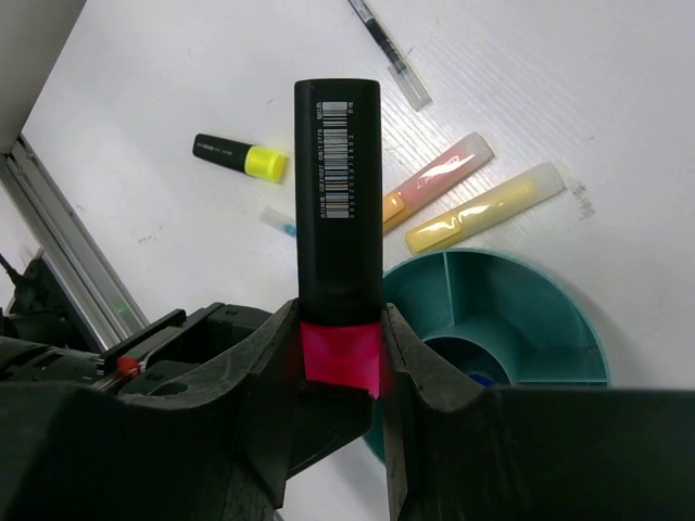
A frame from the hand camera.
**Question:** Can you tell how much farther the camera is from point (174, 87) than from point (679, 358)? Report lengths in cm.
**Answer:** 16.8

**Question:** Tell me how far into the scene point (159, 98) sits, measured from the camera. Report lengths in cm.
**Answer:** 45.3

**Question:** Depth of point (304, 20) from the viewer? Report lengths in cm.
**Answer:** 37.7

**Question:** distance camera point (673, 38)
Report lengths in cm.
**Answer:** 27.0

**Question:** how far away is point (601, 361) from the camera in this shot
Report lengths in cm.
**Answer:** 21.3

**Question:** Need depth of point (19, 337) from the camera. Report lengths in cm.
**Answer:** 46.4

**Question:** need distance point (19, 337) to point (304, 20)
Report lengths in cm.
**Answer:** 45.1

